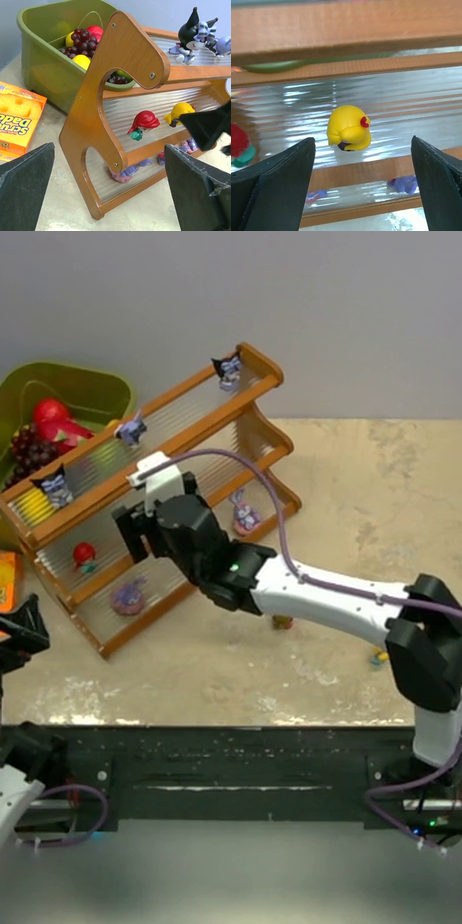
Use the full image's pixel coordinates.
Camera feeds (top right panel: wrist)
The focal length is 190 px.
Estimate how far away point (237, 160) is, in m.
0.17
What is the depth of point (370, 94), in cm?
33.2
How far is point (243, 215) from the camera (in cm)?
6.4
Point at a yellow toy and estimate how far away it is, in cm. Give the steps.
Position in the image: (348, 127)
Edges: (327, 128), (368, 128)
Apparent size = 368 − 327 = 41 px
True size ≈ 3.4 cm
Distance from the camera = focal length × true size ÷ apparent size = 190 × 3.4 ÷ 41 = 15.8 cm
